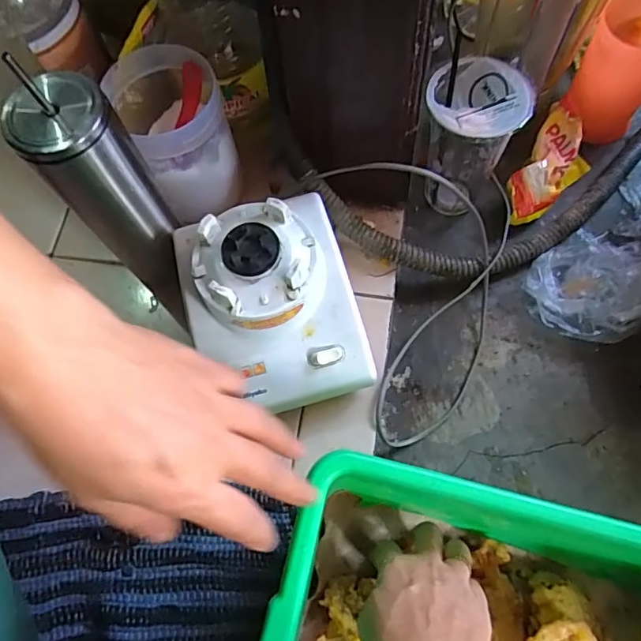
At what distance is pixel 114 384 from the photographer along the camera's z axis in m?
0.214

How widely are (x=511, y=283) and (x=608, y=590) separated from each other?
0.964 ft

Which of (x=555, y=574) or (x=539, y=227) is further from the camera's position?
(x=539, y=227)

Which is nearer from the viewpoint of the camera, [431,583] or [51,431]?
[51,431]

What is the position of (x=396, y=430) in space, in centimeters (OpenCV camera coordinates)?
(7.4, 10.7, 50.7)

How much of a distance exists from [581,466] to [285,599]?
1.046ft

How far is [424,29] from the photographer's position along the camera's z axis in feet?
1.186

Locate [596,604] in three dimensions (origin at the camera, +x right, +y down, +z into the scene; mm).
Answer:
(229, 236, 434)

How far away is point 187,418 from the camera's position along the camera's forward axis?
229 mm

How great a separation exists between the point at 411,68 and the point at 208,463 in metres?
0.321

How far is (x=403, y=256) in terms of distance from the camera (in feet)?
1.719

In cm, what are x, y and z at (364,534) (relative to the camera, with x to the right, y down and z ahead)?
(3.7, 18.2, 44.5)

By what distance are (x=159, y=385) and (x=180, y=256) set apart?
26.4 centimetres

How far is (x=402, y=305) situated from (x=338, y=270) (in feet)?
0.388

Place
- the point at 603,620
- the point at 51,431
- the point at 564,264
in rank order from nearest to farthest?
the point at 51,431, the point at 603,620, the point at 564,264

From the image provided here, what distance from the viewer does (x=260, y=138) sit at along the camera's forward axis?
57.9 centimetres

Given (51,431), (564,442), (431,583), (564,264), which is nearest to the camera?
(51,431)

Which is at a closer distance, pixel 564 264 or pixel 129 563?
pixel 129 563

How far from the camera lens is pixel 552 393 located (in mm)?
516

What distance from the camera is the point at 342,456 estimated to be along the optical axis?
1.153 feet

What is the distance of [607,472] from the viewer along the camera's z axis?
1.604ft

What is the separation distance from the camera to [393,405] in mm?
519

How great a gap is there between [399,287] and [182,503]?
0.388 meters
